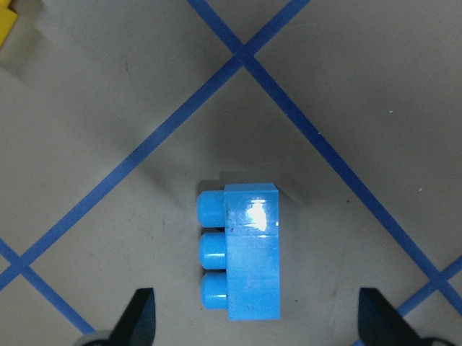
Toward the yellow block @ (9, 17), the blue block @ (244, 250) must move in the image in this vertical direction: up.
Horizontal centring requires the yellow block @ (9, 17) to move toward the right.
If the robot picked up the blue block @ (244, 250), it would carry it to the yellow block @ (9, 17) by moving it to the left in the frame.
